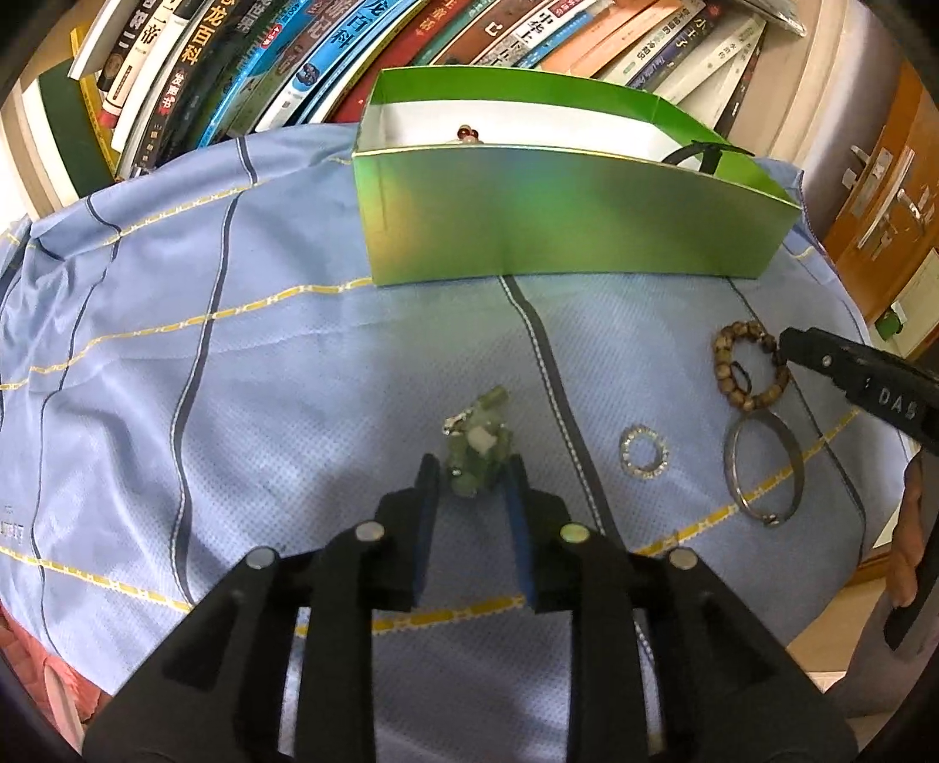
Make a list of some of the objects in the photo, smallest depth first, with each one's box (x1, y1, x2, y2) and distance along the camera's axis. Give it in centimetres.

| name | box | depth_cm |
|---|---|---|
| green box | [353, 66, 800, 285] | 12.5 |
| small beaded ring | [713, 320, 791, 413] | 17.1 |

